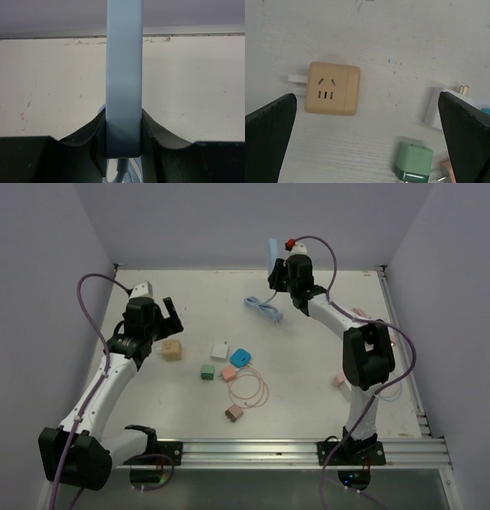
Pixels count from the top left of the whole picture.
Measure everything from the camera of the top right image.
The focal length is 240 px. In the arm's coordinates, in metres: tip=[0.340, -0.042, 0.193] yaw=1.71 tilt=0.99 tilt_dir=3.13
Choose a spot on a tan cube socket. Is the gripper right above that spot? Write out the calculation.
Tan cube socket: pixel (332, 88)
Where the gripper would land: (346, 91)
Gap right in the picture ≈ -0.016 m
Gap up in the picture ≈ 0.003 m
Picture right, in the arm's axes = (cos(yaw), sin(yaw)) = (cos(1.71), sin(1.71)) = (-0.139, 0.990)
Picture up, in the arm's axes = (-sin(yaw), cos(yaw)) = (-0.990, -0.139)
Move = gap right · picture right + gap up · picture up = -0.016 · (-0.139, 0.990) + 0.003 · (-0.990, -0.139) = (-0.001, -0.016) m
New position = tip + move = (0.340, -0.042) + (-0.001, -0.016) = (0.339, -0.058) m
Length of the move = √((-0.001)² + (-0.016)²) = 0.016 m
Lined up (within 0.02 m)? 0.016 < 0.02, so yes
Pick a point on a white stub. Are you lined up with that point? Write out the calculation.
White stub: pixel (297, 78)
Where the gripper would land: (346, 91)
Gap right in the picture ≈ -0.055 m
Gap up in the picture ≈ 0.015 m
Picture right, in the arm's axes = (cos(yaw), sin(yaw)) = (cos(1.71), sin(1.71)) = (-0.139, 0.990)
Picture up, in the arm's axes = (-sin(yaw), cos(yaw)) = (-0.990, -0.139)
Move = gap right · picture right + gap up · picture up = -0.055 · (-0.139, 0.990) + 0.015 · (-0.990, -0.139) = (-0.007, -0.057) m
New position = tip + move = (0.340, -0.042) + (-0.007, -0.057) = (0.333, -0.099) m
Length of the move = √((-0.007)² + (-0.057)²) = 0.057 m
Lined up (within 0.02 m)? 0.057 ≥ 0.02, so no
